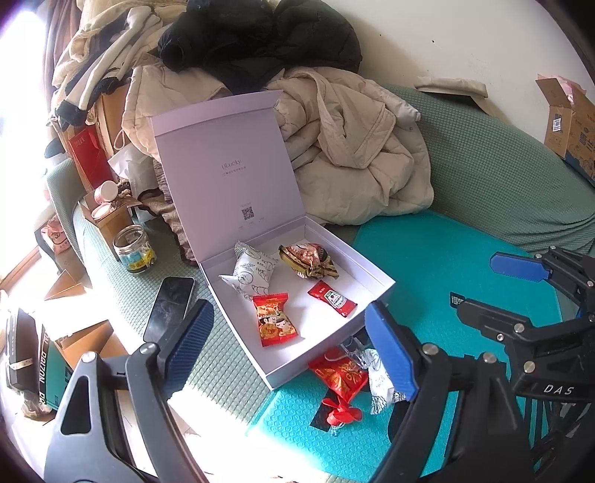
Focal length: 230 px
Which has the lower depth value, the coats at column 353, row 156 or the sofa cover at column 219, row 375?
The nearer one is the sofa cover.
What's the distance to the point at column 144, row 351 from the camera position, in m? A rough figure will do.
0.07 m, roughly.
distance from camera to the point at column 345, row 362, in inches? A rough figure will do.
I'd estimate 10 in.
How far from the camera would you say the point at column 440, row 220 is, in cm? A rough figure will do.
Approximately 53 cm.
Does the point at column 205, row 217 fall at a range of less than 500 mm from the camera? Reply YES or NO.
YES
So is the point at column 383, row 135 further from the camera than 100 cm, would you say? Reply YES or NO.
NO
